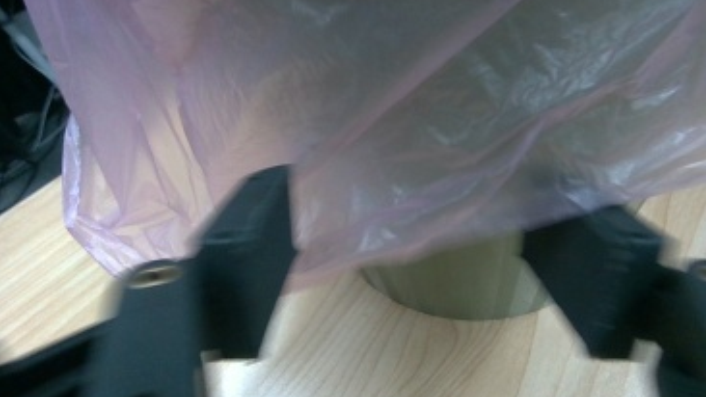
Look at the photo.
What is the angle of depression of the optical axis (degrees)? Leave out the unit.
48

